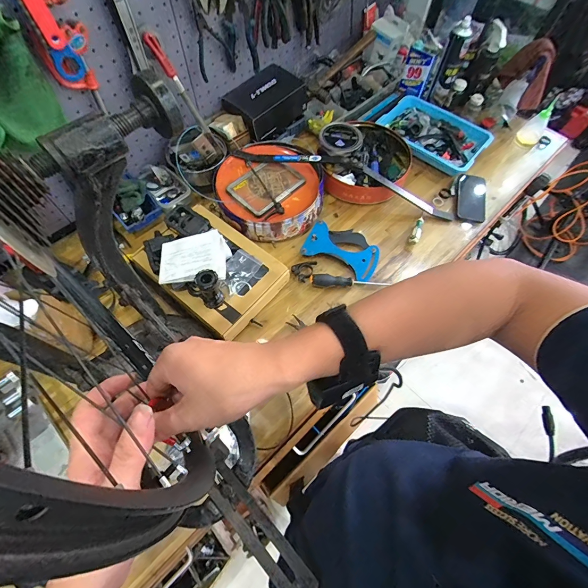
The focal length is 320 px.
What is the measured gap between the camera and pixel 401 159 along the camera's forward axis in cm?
99.5

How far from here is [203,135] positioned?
83.6 centimetres

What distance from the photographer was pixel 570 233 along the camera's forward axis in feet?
6.55

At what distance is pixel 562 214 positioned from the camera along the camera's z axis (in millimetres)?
1984

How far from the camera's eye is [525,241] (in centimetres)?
198.4

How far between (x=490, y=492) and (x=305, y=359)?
16.3cm

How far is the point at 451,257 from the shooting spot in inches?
35.74

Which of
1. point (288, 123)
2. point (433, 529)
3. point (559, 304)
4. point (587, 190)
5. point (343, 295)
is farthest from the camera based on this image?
point (587, 190)

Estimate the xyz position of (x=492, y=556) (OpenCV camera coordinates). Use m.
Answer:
(0.116, 0.155, 0.189)

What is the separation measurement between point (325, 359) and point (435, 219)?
2.644 feet

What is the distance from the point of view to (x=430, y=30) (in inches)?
45.88

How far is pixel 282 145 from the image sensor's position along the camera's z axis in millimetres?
935

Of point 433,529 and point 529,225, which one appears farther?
point 529,225

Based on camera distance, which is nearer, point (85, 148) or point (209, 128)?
point (85, 148)

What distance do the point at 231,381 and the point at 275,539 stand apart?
0.17 metres

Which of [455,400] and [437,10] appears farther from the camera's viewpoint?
[455,400]

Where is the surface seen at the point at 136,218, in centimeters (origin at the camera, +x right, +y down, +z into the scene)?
(-41.0, -19.6, 83.8)

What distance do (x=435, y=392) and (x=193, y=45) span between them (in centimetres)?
163.1

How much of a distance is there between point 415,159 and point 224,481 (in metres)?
1.02

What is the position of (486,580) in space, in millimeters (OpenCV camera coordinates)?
(109, 162, 182)

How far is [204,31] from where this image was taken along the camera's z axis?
0.76 meters

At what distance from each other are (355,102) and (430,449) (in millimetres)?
1039

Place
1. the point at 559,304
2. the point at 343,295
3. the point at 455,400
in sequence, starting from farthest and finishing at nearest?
the point at 455,400 → the point at 343,295 → the point at 559,304
